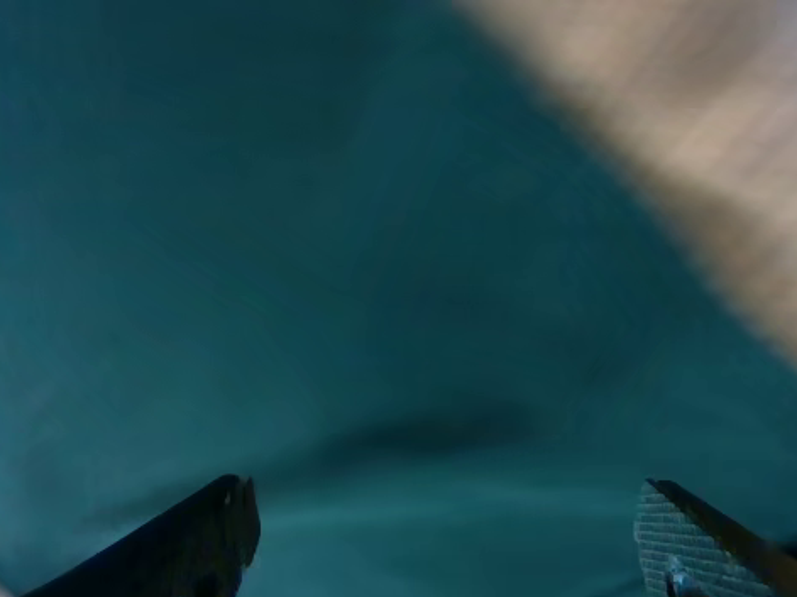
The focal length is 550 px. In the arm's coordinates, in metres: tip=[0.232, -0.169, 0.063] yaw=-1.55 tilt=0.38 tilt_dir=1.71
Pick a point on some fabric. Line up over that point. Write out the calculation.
Fabric: pixel (291, 271)
Going straight down, the gripper lands at: (543, 314)
Gap right in the image ≈ -0.084 m
Gap up in the image ≈ 0.001 m
Image right, in the arm's axes = (cos(yaw), sin(yaw)) = (cos(-1.55), sin(-1.55)) = (0.021, -1.000)
Image up, in the arm's axes = (-sin(yaw), cos(yaw)) = (1.000, 0.021)
Move = gap right × image right + gap up × image up = -0.084 × (0.021, -1.000) + 0.001 × (1.000, 0.021) = (-0.001, 0.084) m
Target = tip + move = (0.232, -0.169) + (-0.001, 0.084) = (0.231, -0.085) m
Length of the move = √((-0.001)² + 0.084²) = 0.084 m
Lined up to begin with (within 0.02 m)? 0.084 ≥ 0.02, so no
